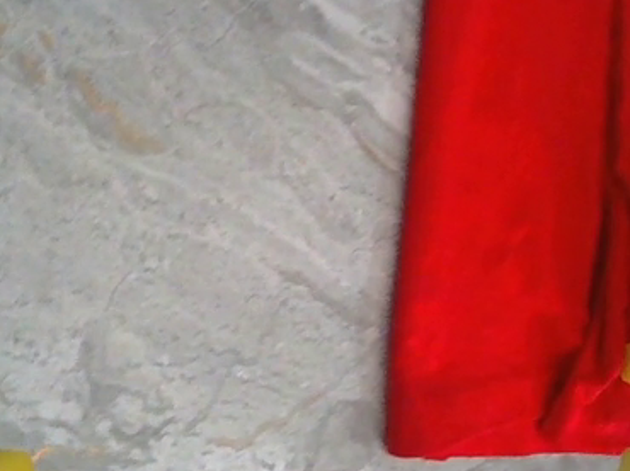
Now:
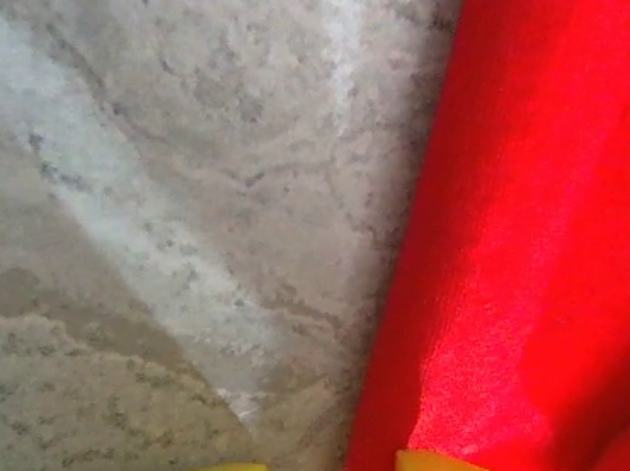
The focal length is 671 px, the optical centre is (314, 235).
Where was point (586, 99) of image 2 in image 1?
[443, 227]
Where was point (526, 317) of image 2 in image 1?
[438, 302]
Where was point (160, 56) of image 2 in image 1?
[334, 215]
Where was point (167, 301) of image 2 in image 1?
[332, 286]
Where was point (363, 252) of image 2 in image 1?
[384, 278]
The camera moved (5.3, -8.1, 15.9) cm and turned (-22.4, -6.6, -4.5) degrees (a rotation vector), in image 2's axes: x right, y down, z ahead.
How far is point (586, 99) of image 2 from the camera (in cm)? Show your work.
Same point in image 1: (443, 227)
Lens distortion: small
With the camera's turn undone = (443, 227) rotated by (22.4, 6.6, 4.5) degrees = (553, -40)
Parallax in y = -40 - 99 = -139 px
Pixels from centre = -40 - 235 = -275 px
Depth = (focal length * move down - pixels from centre * move ahead) / parallax = (671 * (-8.1) - (-275) * 15.9) / (-139) = (-5435.1 - (-4372.5)) / (-139) = -1062.6 / (-139) = 7.6 cm
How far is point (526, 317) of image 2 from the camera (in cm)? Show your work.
Same point in image 1: (438, 302)
Lens distortion: small
With the camera's turn undone = (438, 302) rotated by (22.4, 6.6, 4.5) degrees = (532, 45)
Parallax in y = 45 - 317 = -272 px
Pixels from centre = 45 - 235 = -190 px
Depth = (focal length * move down - pixels from centre * move ahead) / parallax = (671 * (-8.1) - (-190) * 15.9) / (-272) = (-5435.1 - (-3021)) / (-272) = -2414.1 / (-272) = 8.9 cm
